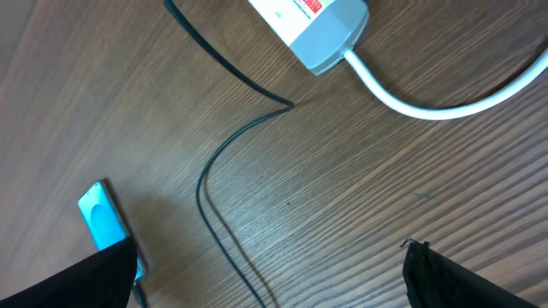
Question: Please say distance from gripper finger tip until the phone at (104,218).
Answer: 37.2 cm.

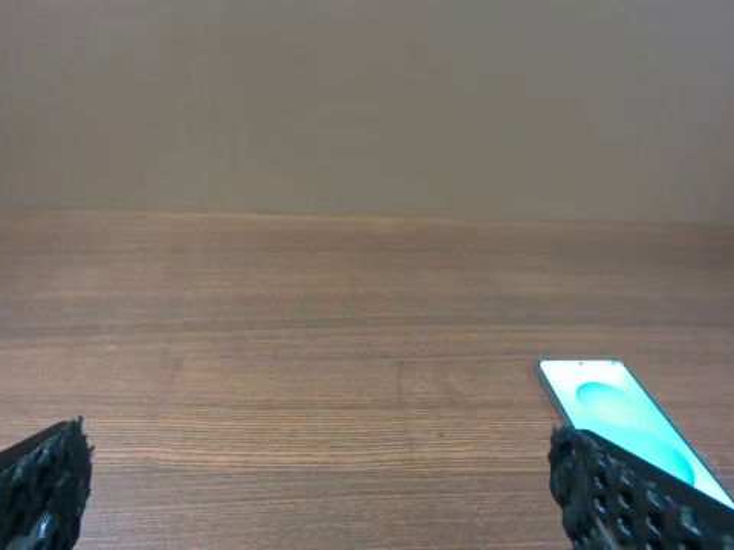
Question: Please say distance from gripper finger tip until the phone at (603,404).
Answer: 32.7 cm.

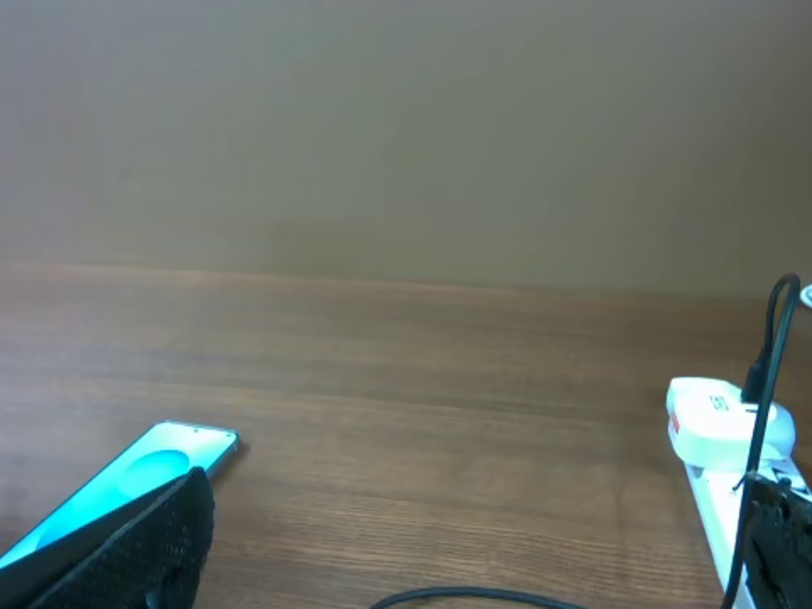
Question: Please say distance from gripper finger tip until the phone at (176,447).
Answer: 34.8 cm.

